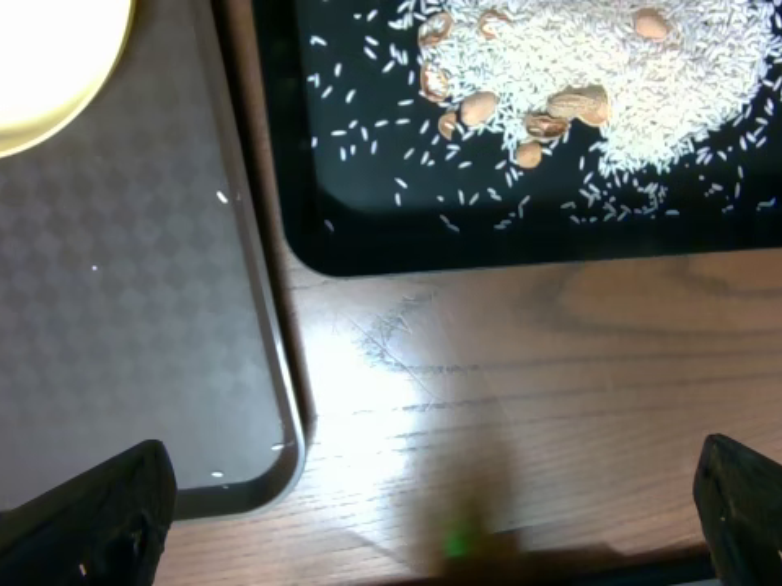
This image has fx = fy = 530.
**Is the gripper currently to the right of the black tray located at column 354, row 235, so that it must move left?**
yes

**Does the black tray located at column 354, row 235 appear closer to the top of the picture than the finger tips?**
yes

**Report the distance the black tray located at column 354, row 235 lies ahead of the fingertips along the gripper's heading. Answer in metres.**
0.189

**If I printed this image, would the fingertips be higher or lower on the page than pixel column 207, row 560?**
higher

